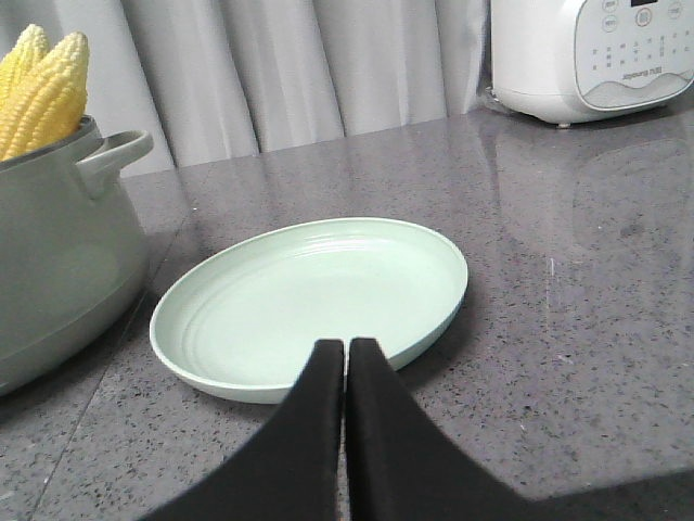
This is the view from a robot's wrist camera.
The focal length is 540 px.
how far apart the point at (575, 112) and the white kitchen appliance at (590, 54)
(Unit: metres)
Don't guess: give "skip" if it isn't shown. 0.065 metres
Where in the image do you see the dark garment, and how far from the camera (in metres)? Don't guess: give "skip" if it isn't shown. skip
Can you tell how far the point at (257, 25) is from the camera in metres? 0.741 metres
